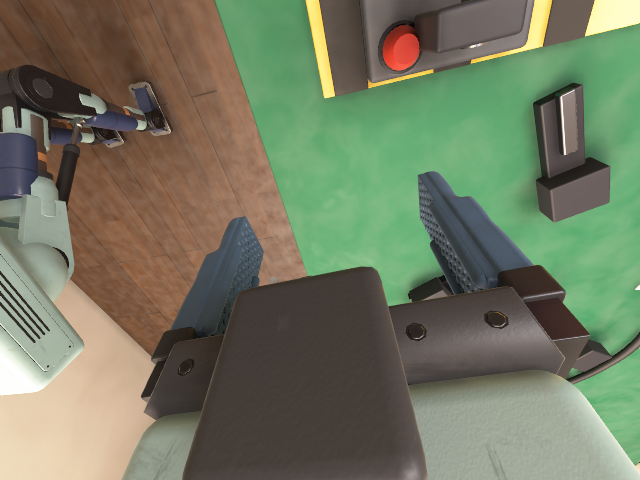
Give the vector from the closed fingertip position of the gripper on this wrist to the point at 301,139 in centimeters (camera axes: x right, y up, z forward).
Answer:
(-2.6, 8.7, 11.9)

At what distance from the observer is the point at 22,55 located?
852 mm

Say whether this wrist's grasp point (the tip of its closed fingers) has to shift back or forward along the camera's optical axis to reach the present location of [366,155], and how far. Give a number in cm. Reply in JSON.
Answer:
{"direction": "forward", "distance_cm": 12.7}

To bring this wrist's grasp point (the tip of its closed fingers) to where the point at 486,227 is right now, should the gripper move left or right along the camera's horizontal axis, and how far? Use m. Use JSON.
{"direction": "right", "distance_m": 0.052}

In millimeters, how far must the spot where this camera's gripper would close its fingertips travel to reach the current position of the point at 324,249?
204

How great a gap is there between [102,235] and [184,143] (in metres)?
0.655

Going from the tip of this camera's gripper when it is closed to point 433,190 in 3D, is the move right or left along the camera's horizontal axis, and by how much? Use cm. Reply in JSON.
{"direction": "right", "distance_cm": 4.4}

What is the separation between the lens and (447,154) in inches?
11.10

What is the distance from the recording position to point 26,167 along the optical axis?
20.06 inches

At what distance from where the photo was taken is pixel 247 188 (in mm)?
1104

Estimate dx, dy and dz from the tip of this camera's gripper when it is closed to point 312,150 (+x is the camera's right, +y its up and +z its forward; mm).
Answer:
(-15, 78, 125)

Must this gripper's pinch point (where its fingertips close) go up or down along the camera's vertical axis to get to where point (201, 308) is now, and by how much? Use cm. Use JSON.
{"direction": "down", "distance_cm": 3.9}

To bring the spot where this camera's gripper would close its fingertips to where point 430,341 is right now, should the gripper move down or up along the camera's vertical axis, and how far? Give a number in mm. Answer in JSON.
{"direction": "down", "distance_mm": 36}

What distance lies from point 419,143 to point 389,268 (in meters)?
0.169

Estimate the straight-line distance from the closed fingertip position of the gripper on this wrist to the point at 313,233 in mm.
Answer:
188

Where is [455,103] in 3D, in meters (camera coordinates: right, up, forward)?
(0.125, 0.126, 0.254)

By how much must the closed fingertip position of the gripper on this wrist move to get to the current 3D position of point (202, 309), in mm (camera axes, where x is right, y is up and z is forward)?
(-53, -40, -52)

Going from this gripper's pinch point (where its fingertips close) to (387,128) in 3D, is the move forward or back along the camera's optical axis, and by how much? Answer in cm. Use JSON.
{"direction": "forward", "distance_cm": 11.1}

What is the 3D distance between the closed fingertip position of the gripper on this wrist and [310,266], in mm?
227

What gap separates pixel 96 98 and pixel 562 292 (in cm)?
92.4
